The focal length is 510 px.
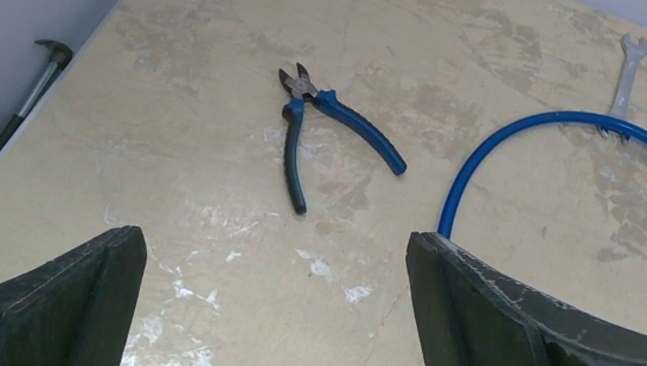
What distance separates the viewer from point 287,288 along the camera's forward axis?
1.379 ft

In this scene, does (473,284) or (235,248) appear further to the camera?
(235,248)

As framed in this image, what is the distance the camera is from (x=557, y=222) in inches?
19.42

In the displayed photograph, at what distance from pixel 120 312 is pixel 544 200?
1.503ft

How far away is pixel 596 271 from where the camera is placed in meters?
0.48

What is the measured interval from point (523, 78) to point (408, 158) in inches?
7.08

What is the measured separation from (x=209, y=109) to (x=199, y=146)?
4.1 cm

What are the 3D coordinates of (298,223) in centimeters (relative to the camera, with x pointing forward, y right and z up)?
(44.6, -2.3, -3.5)

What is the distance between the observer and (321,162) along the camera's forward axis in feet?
1.56

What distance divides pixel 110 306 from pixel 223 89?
39.2 centimetres

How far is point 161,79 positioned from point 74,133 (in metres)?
0.10

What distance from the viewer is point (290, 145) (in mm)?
461

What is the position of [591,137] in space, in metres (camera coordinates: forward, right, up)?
(0.545, 0.283, 0.048)

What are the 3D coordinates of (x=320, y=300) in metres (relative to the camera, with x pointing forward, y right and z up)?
(0.421, -0.003, -0.095)

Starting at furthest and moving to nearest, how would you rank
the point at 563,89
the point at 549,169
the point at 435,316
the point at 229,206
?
1. the point at 563,89
2. the point at 549,169
3. the point at 229,206
4. the point at 435,316

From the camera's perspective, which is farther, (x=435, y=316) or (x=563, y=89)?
(x=563, y=89)

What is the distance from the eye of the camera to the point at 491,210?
0.49 meters

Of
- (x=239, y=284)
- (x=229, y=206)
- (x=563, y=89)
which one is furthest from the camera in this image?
(x=563, y=89)

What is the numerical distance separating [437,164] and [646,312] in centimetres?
22.4

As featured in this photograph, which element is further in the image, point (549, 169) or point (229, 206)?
point (549, 169)

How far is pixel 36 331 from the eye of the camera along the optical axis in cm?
8.6

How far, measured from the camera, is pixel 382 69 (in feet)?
1.75

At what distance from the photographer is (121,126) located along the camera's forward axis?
0.45m
